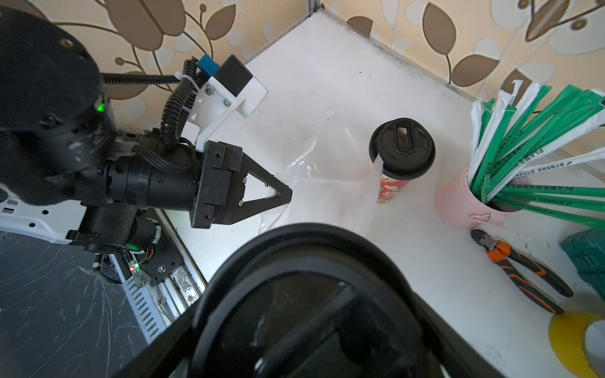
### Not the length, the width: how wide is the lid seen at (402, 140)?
Approx. 8.5 centimetres

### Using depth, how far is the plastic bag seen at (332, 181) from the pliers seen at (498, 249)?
Approx. 32.4 centimetres

